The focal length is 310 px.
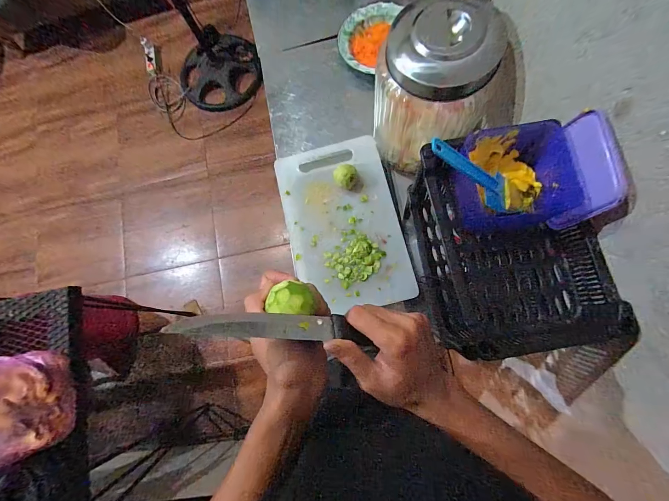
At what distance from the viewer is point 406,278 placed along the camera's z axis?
2.180 ft

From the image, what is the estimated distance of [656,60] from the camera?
294 mm

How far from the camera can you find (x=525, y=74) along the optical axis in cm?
48.1

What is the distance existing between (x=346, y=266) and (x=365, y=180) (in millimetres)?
208

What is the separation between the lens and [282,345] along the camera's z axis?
262 millimetres

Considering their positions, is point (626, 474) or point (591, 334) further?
point (626, 474)

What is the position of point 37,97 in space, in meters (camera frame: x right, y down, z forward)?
(-1.846, -0.950, 1.905)

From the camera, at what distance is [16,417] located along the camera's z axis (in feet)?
2.044

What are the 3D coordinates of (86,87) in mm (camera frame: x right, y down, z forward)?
(-1592, -1044, 1966)

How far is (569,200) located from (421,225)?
8.93 inches

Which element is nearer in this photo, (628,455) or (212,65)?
(628,455)

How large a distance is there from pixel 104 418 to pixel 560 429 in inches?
69.10

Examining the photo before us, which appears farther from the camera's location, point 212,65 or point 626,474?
point 212,65

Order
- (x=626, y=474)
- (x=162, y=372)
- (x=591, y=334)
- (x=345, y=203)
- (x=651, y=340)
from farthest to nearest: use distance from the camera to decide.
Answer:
(x=162, y=372) → (x=345, y=203) → (x=626, y=474) → (x=591, y=334) → (x=651, y=340)

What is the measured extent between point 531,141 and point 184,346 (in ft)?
5.587

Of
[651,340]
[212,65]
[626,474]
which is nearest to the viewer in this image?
[651,340]

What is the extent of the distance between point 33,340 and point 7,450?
0.243 metres

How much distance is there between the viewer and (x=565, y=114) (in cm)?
41.8

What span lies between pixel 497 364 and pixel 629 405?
43.5 centimetres

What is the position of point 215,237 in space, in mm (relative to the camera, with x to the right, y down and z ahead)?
(-616, -65, 1589)

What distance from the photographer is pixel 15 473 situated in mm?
674

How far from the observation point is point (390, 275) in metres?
0.670

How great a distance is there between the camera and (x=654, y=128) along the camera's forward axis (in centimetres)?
30.9
